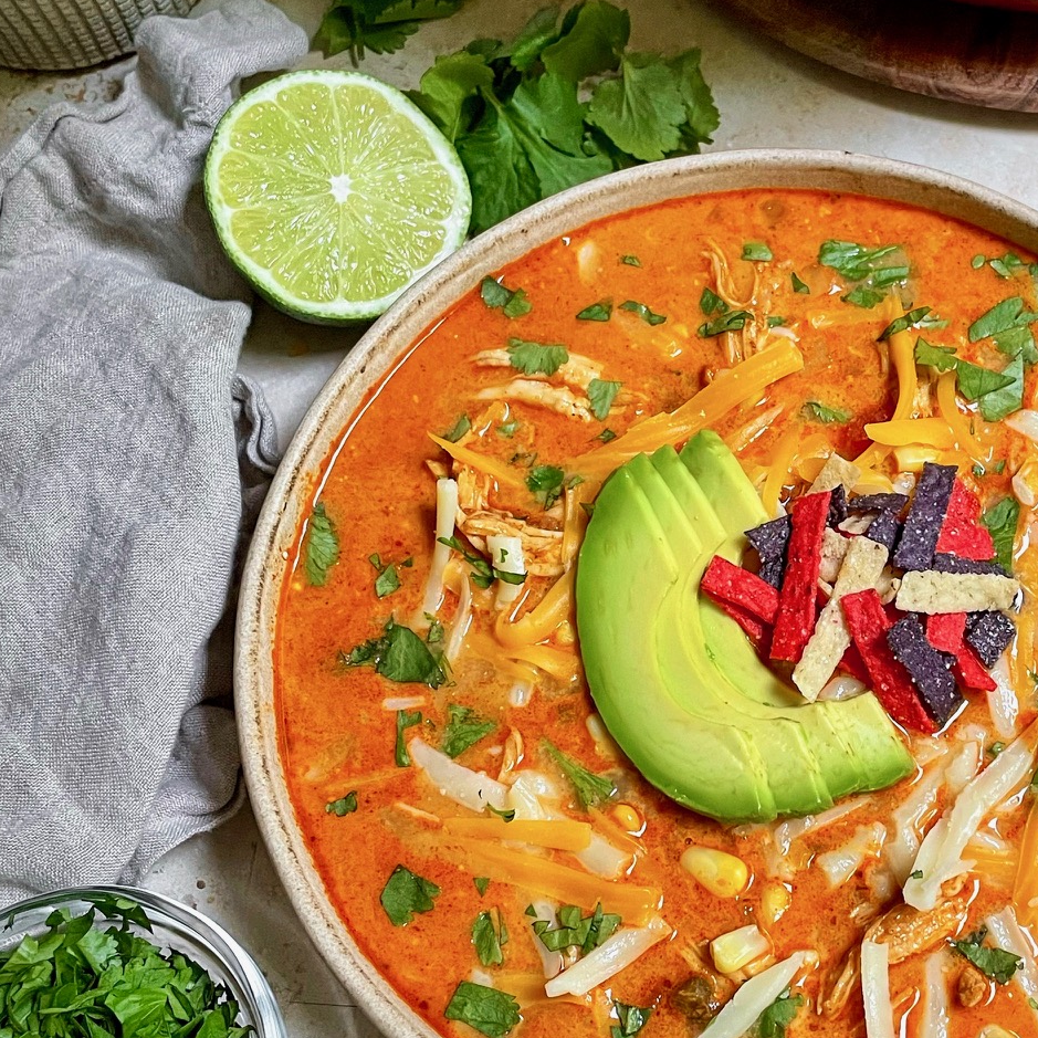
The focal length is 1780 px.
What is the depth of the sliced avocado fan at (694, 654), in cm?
32.7
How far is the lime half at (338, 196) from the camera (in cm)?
35.7
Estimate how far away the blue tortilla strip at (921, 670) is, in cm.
32.2
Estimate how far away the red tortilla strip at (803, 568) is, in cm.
32.7
